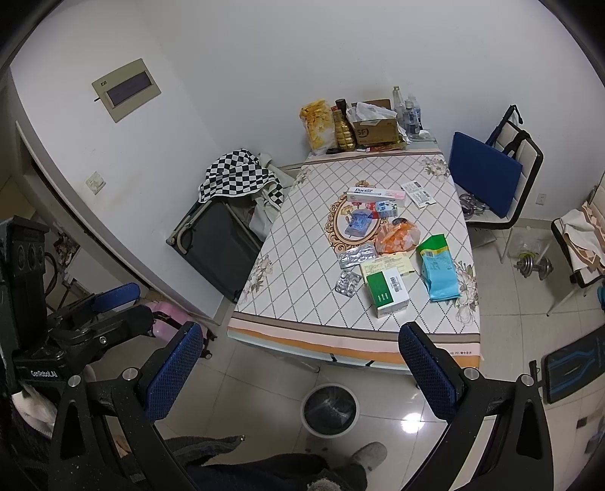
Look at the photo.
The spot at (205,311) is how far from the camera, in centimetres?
That's 148.4 centimetres.
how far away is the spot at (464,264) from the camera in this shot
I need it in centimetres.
It's about 50.8 centimetres away.
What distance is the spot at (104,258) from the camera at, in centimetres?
Around 169.9 centimetres.
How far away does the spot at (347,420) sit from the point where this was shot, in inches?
Roughly 35.8 inches.
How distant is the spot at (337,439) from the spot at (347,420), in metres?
My estimate is 0.124 metres.
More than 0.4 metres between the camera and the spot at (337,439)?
yes
